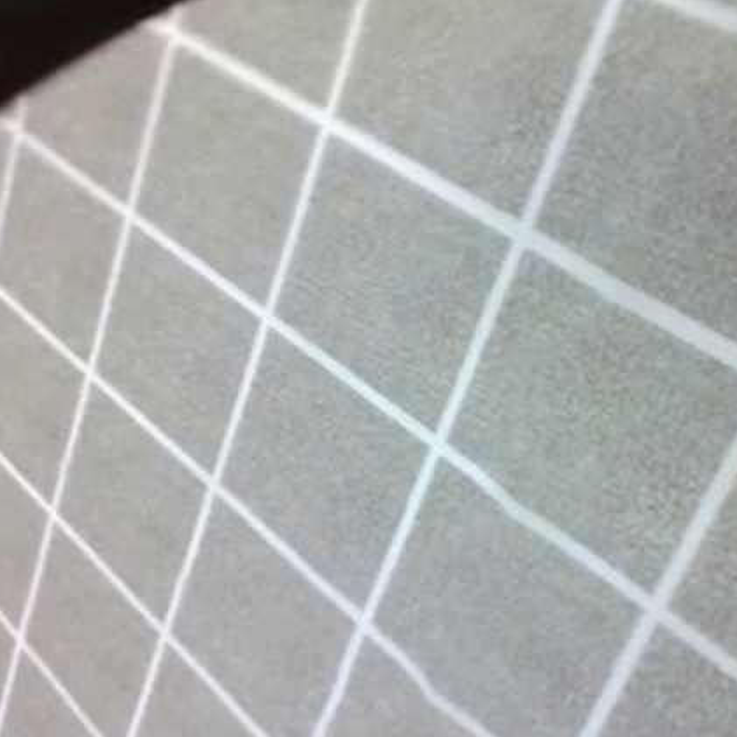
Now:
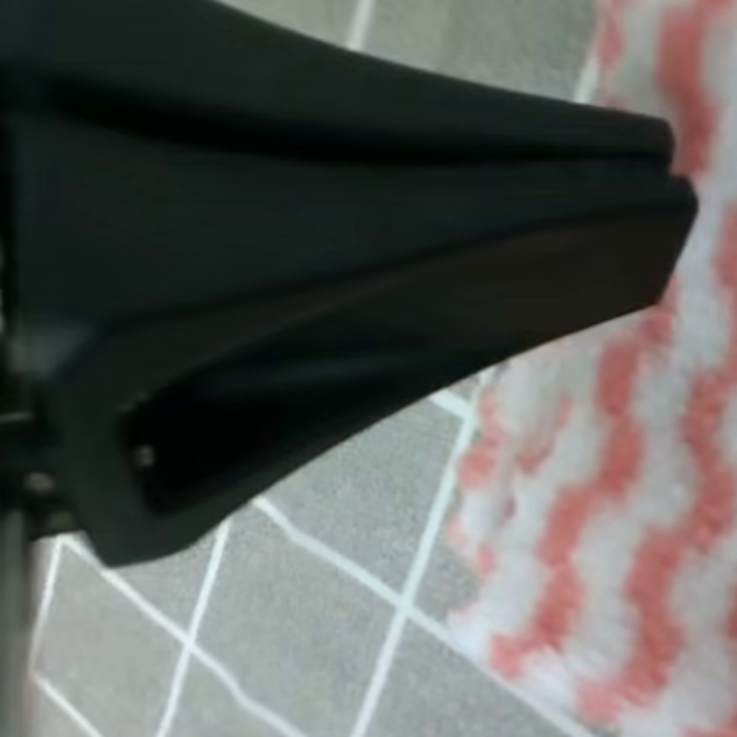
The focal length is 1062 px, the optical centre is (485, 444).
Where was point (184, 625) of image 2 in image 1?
[359, 603]
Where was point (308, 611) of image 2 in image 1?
[524, 602]
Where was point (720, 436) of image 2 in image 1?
out of view
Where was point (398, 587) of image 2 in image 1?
[648, 586]
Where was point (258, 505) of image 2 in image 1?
[466, 471]
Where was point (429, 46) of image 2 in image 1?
out of view
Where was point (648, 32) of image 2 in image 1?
out of view
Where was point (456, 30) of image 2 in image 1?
out of view
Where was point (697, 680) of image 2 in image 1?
out of view
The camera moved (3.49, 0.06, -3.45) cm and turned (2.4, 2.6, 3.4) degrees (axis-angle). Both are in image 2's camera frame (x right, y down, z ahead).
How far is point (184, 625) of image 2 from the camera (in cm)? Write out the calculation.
In image 1: (359, 603)
Lens distortion: small
Corrected for the turn = (359, 603) rotated by (-2.4, -2.6, -3.4) degrees = (320, 659)
Parallax in x = 320 - 184 = 136 px
Pixels from centre = 320 - 485 = -165 px
Depth = (focal length · move right - pixels from centre · move ahead) / parallax = (1062 · 3.49 - (-165) · (-3.45)) / 136 = (3706.38 - 569.25) / 136 = 3137.13 / 136 = 23.1 cm
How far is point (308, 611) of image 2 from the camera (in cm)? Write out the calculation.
In image 1: (524, 602)
Lens distortion: small
Corrected for the turn = (524, 602) rotated by (-2.4, -2.6, -3.4) degrees = (487, 646)
Parallax in x = 487 - 308 = 179 px
Pixels from centre = 487 - 485 = 2 px
Depth = (focal length · move right - pixels from centre · move ahead) / parallax = (1062 · 3.49 - 2 · (-3.45)) / 179 = (3706.38 - (-6.9)) / 179 = 3713.28 / 179 = 20.7 cm
